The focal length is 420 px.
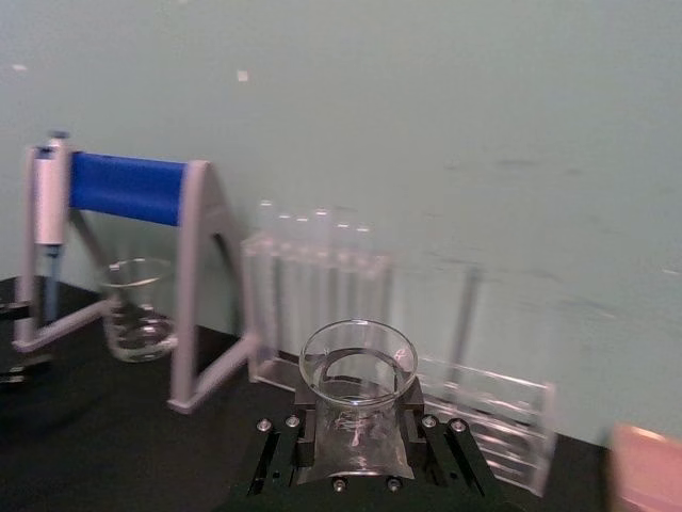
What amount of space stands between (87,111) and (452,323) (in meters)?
0.583

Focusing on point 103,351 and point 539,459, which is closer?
point 539,459

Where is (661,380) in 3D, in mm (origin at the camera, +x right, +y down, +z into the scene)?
(302, 116, 389)

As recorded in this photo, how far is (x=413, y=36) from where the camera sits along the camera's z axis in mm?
383

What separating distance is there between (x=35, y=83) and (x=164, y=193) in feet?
1.244

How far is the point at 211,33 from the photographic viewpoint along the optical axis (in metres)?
0.474

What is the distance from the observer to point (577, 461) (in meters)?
0.416

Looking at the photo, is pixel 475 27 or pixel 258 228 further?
pixel 258 228

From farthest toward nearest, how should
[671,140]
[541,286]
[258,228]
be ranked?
1. [258,228]
2. [541,286]
3. [671,140]

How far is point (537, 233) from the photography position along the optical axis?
0.392m

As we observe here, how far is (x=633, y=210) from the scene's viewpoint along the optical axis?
35.3cm

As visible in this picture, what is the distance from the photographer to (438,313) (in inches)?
18.29

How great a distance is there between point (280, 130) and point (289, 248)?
13.6 centimetres

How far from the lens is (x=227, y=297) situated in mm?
605

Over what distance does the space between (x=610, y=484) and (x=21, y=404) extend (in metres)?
0.611

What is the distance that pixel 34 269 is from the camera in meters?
0.546

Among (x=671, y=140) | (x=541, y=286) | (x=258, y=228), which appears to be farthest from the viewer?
(x=258, y=228)

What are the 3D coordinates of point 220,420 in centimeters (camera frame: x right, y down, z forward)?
(-12.9, 18.0, 45.7)

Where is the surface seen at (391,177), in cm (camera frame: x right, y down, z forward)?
(5.5, -8.2, 43.7)

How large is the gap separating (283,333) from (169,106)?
331 millimetres

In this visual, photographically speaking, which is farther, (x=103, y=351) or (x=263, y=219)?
(x=103, y=351)

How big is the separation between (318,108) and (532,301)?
29.7 cm

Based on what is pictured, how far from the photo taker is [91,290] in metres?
0.743
